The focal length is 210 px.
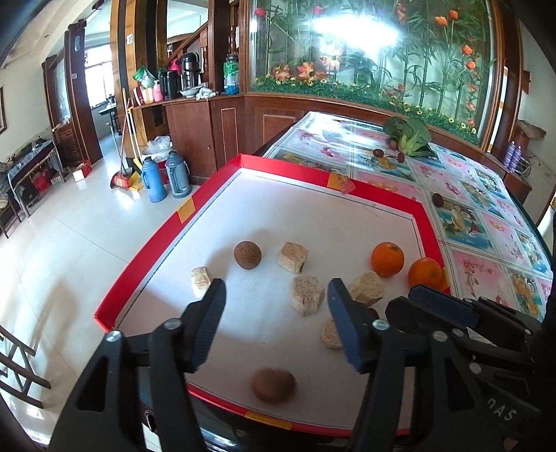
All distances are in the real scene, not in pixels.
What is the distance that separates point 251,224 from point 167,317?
0.123m

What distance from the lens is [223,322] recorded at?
0.465 feet

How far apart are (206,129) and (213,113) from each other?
0.426 ft

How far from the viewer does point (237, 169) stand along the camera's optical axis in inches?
11.11

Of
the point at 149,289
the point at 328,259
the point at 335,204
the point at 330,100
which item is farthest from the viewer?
the point at 330,100

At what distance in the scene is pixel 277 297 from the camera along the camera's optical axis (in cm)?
16.0

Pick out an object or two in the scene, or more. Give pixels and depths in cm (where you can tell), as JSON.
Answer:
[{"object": "table", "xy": [480, 275]}, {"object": "broom", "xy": [123, 172], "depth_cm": 171.6}]

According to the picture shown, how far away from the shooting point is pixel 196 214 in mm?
216

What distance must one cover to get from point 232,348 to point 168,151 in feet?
5.785

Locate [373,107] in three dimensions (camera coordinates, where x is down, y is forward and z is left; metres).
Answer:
(-0.759, 1.080, -0.611)

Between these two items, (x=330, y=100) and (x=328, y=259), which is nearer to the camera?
(x=328, y=259)

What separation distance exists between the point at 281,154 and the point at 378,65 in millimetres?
1249

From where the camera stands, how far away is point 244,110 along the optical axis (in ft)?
4.322

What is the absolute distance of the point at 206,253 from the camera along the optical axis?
18.6 centimetres

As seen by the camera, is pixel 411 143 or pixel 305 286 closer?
pixel 305 286

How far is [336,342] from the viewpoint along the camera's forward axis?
0.410 ft

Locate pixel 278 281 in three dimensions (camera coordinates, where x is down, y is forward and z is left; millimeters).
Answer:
(42, 171, -2)

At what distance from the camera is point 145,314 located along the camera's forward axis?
137 mm
